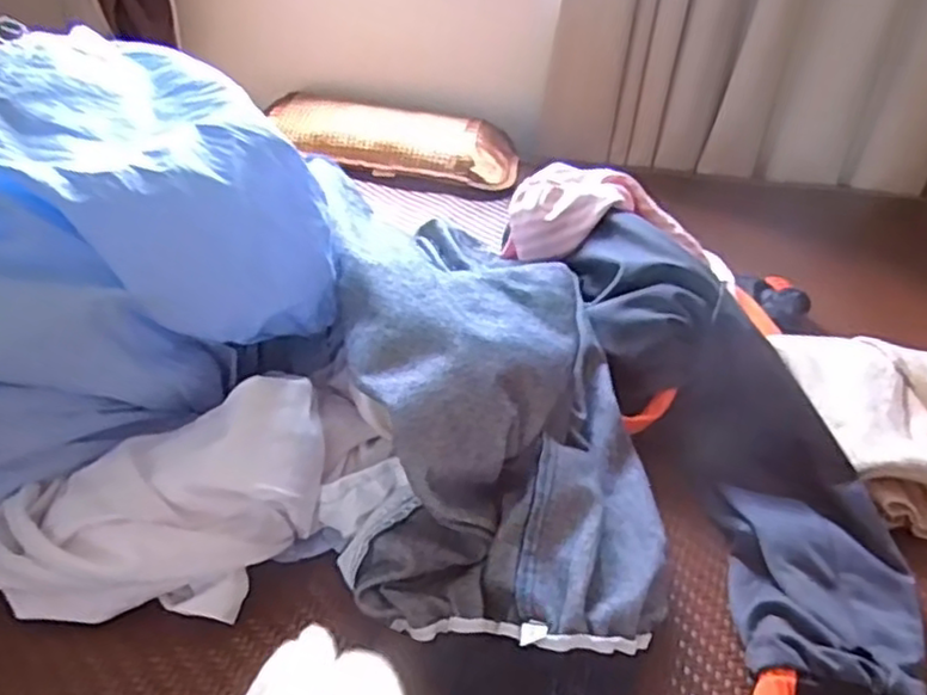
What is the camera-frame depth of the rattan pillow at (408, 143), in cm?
122.0
